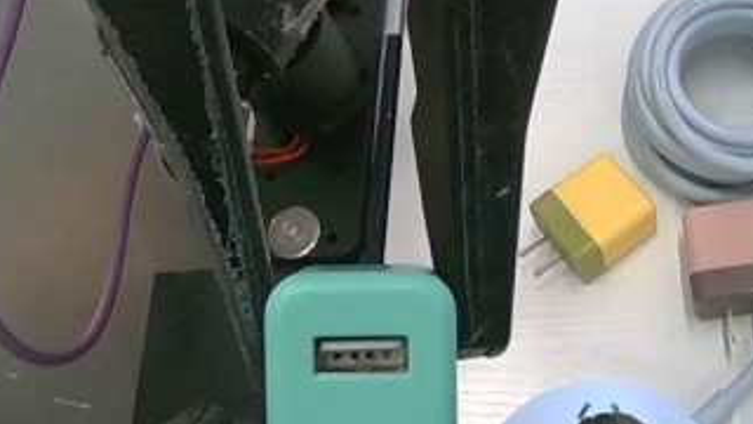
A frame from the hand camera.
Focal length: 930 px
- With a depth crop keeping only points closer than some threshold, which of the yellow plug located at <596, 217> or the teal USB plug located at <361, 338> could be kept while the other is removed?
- The teal USB plug
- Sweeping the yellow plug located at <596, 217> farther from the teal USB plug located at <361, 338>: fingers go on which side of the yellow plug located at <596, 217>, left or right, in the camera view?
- Left
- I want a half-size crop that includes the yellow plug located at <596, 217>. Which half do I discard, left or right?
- Left
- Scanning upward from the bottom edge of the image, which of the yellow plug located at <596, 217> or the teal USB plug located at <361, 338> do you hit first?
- The teal USB plug
